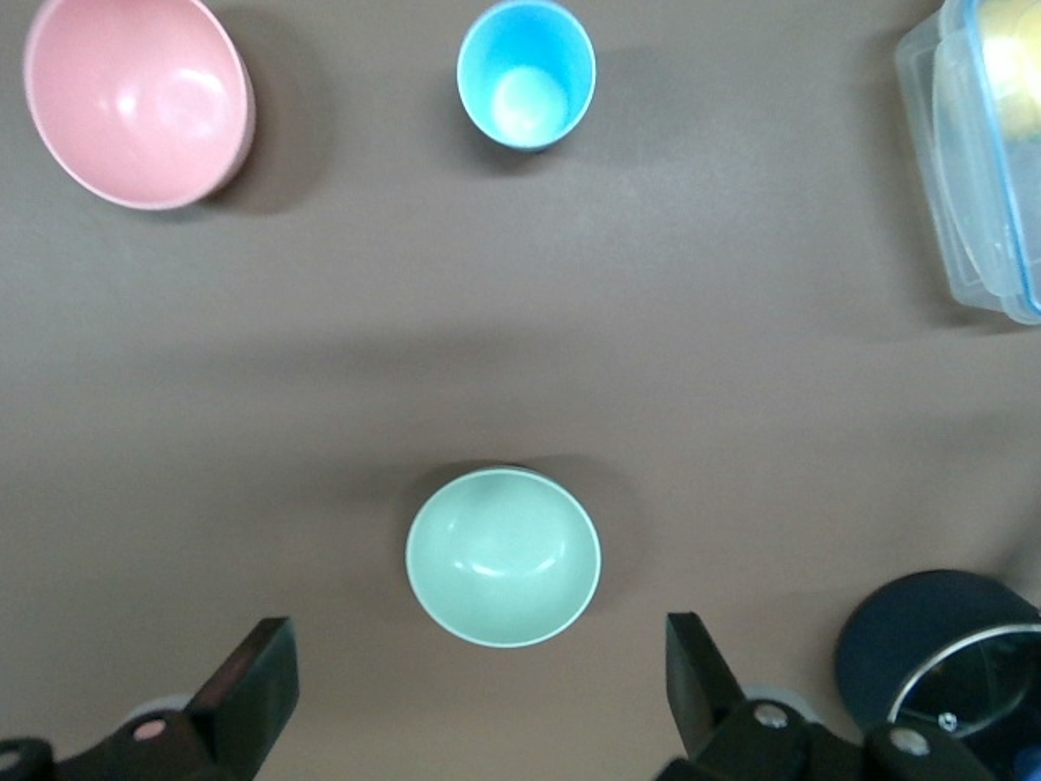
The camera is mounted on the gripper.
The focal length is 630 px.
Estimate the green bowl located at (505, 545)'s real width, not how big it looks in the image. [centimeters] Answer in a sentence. The green bowl located at (505, 545) is roughly 13.6 cm across.
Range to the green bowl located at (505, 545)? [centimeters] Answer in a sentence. The estimated depth of the green bowl located at (505, 545) from the camera is 48.5 cm.
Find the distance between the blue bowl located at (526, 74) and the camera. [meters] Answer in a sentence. From the viewpoint of this photo, the blue bowl located at (526, 74) is 0.412 m away.
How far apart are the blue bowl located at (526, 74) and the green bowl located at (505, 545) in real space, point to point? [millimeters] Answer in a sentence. The blue bowl located at (526, 74) and the green bowl located at (505, 545) are 336 mm apart.
